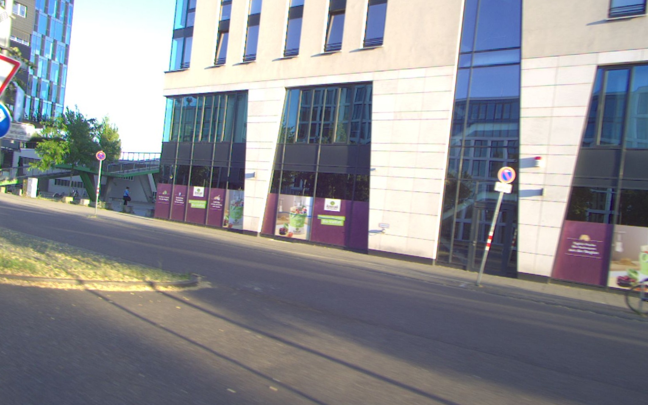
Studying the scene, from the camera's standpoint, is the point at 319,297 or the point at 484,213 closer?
the point at 319,297

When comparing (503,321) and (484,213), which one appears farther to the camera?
(484,213)

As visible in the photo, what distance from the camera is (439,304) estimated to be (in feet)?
28.4

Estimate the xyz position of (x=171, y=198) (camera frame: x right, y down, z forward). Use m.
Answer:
(-8.49, -0.21, 23.11)

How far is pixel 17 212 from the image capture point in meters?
19.7

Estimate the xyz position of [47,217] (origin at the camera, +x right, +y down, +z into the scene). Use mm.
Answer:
(-12411, 650, 18367)

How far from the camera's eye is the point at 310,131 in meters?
18.9

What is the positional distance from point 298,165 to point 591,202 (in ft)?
37.0

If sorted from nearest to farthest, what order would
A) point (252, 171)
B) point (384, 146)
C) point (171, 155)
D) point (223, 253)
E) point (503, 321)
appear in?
point (503, 321)
point (223, 253)
point (384, 146)
point (252, 171)
point (171, 155)

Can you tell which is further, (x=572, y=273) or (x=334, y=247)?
(x=334, y=247)

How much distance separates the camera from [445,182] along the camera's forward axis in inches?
621

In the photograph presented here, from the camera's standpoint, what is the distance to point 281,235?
19.3 m

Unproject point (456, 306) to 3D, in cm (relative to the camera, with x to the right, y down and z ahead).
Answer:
(275, 208, 872)

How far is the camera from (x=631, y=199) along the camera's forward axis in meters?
13.0

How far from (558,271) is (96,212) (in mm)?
23402

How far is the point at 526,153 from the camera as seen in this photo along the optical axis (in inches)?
565

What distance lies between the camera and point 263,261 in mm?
12197

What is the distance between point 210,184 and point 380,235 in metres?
9.81

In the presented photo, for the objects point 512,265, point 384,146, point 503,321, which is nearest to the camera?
point 503,321

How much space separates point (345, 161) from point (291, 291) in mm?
10118

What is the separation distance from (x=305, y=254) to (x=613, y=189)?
9955 millimetres

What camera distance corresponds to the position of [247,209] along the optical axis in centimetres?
2014

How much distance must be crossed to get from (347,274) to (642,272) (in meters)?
8.97
